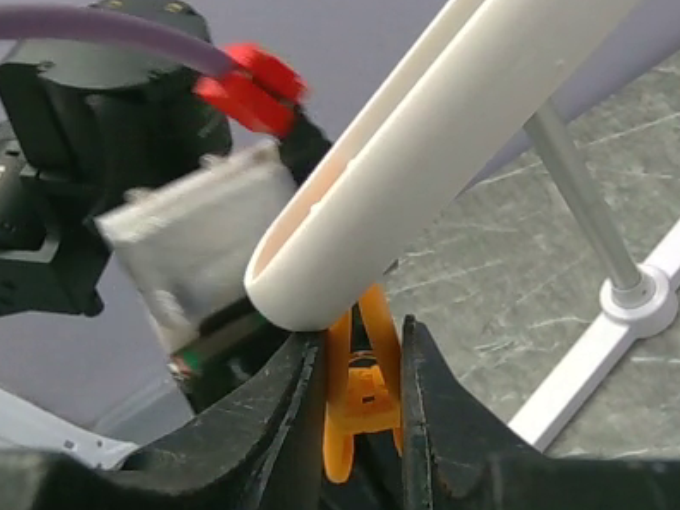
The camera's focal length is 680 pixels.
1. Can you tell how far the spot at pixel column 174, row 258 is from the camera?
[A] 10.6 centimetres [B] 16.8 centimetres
[B]
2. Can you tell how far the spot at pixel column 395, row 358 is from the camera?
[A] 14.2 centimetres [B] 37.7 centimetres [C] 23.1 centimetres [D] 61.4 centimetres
[A]
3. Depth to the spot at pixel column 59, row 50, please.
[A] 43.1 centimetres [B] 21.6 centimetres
[B]
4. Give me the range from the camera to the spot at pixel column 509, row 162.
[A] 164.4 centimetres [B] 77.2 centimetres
[B]
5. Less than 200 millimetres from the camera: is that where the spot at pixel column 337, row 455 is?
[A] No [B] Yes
[B]
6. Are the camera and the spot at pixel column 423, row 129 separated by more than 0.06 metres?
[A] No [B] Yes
[B]
